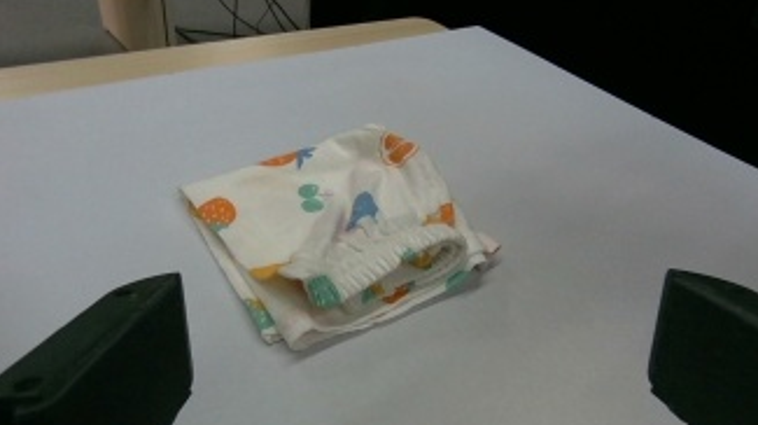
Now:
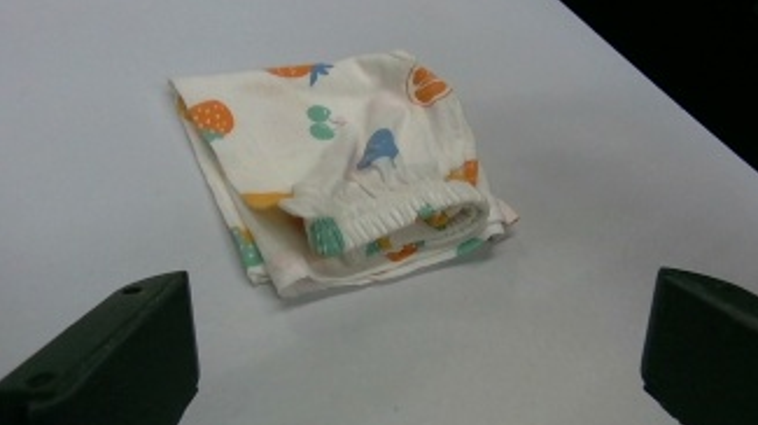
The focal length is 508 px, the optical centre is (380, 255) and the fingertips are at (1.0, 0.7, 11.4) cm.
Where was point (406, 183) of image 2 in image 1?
[388, 234]
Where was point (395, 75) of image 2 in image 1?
[369, 145]
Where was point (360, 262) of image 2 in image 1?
[358, 309]
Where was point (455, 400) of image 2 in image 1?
[462, 416]
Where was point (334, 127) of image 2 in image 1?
[323, 199]
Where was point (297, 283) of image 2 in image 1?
[304, 336]
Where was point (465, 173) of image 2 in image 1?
[442, 216]
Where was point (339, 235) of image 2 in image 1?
[334, 289]
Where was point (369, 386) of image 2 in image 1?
[381, 415]
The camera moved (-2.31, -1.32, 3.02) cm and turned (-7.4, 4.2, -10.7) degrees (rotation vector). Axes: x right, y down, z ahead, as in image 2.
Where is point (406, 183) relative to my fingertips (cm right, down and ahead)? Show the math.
Match in image 1: (388, 234)
Lens distortion: small
With the camera's turn undone = (388, 234) rotated by (7.4, -4.2, 10.7) degrees = (361, 166)
Disparity in x = 361 - 406 = -45 px
Pixels from centre = 361 - 380 = -19 px
Depth = (focal length × move right - pixels from centre × move ahead) / disparity = (508 × (-2.31) - (-19) × 3.02) / (-45) = (-1173.48 - (-57.38)) / (-45) = -1116.1 / (-45) = 24.8 cm
Right of the camera = (x - centre x) × depth / focal length = (406 - 380) × 24.8 / 508 = 1.3 cm
Down from the camera = (y - centre y) × depth / focal length = (183 - 255) × 24.8 / 508 = -3.5 cm
From the fingertips = (right, down, depth) - fingertips = (1.3, -3.5, 24.8) - (1.0, 0.7, 11.4) = (0.3, -4.2, 13.4) cm
Between the fingers? no
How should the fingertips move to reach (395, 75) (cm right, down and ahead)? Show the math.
Match in image 1: (369, 145)
Lens distortion: small
With the camera's turn undone = (369, 145) rotated by (7.4, -4.2, 10.7) degrees = (358, 70)
Disparity in x = 358 - 395 = -37 px
Pixels from centre = 358 - 380 = -22 px
Depth = (focal length × move right - pixels from centre × move ahead) / disparity = (508 × (-2.31) - (-22) × 3.02) / (-37) = (-1173.48 - (-66.44)) / (-37) = -1107.04 / (-37) = 29.9 cm
Right of the camera = (x - centre x) × depth / focal length = (395 - 380) × 29.9 / 508 = 0.9 cm
Down from the camera = (y - centre y) × depth / focal length = (75 - 255) × 29.9 / 508 = -10.6 cm
From the fingertips = (right, down, depth) - fingertips = (0.9, -10.6, 29.9) - (1.0, 0.7, 11.4) = (-0.1, -11.3, 18.5) cm
Between the fingers? no
